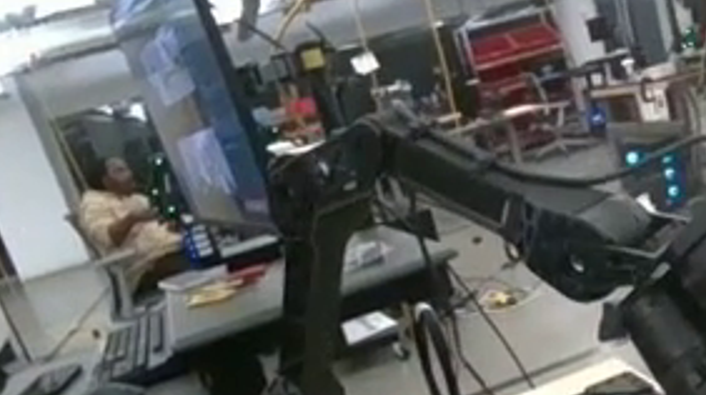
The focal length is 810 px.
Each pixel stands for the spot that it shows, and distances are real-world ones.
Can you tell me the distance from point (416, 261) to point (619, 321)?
83.1 cm

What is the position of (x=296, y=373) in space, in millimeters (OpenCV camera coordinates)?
(-49, 158, 739)

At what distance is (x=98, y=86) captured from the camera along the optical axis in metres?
4.955

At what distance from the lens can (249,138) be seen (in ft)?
3.593

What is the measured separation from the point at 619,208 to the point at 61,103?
4808mm

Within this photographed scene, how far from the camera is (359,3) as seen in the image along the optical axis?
16.563 ft

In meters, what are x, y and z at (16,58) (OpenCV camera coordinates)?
(-1.749, -0.714, 4.925)

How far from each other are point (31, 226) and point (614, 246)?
4883 millimetres

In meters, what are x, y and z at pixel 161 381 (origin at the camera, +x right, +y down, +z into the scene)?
(-0.281, 0.279, 1.277)

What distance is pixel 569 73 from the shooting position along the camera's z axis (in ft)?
16.573

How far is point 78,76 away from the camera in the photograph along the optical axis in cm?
494.5

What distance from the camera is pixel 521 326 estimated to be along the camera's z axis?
143.67 inches

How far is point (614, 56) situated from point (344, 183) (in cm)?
467.9

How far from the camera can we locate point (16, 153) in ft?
16.251

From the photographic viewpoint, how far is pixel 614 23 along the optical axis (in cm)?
492.7

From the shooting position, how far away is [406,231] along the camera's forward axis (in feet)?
4.868
